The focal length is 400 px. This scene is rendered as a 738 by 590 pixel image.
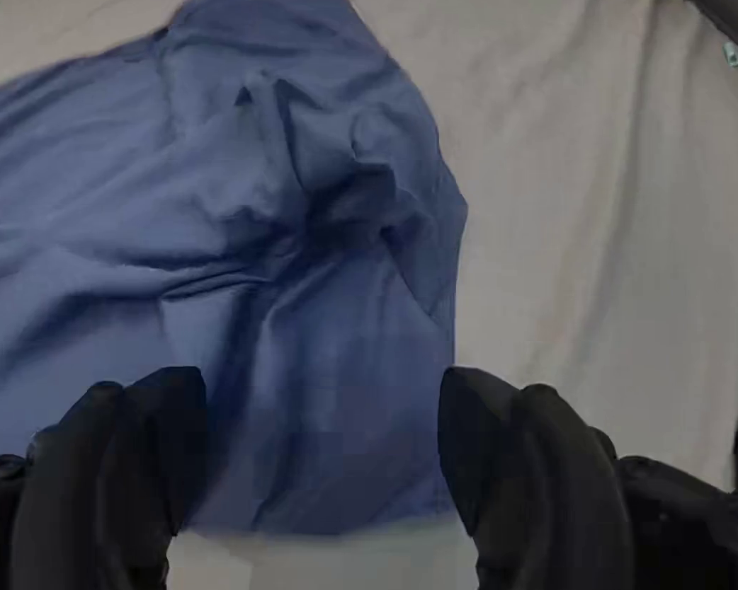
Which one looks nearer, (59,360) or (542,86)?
(59,360)

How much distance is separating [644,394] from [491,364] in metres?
0.08

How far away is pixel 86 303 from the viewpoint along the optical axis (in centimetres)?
16.3

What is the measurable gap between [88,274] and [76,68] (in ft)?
0.87

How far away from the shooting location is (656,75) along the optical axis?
0.910 ft

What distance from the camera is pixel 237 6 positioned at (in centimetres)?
26.0

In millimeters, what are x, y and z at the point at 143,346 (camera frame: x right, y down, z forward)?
(-95, 26, 156)

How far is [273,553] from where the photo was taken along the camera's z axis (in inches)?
4.97

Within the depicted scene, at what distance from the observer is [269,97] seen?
0.698 feet

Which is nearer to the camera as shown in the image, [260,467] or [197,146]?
[260,467]

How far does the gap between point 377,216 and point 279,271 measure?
53 millimetres

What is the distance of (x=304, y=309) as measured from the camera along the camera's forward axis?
16.9cm

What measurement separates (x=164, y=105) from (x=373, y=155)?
0.519 ft

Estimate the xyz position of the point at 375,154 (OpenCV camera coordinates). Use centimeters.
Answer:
(0.4, -7.3, 20.1)

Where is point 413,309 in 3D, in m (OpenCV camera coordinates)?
(0.019, 0.006, 0.172)

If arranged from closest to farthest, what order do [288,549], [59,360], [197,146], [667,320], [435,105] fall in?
[288,549] < [59,360] < [667,320] < [197,146] < [435,105]

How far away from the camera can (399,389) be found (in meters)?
0.16

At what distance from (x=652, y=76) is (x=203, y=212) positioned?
389 millimetres

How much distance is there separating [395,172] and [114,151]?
0.18m

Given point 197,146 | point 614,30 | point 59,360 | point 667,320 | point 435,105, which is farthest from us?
point 614,30

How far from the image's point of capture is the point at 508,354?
16.5 centimetres

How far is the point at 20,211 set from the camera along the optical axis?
0.611 ft

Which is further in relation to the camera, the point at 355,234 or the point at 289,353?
the point at 355,234
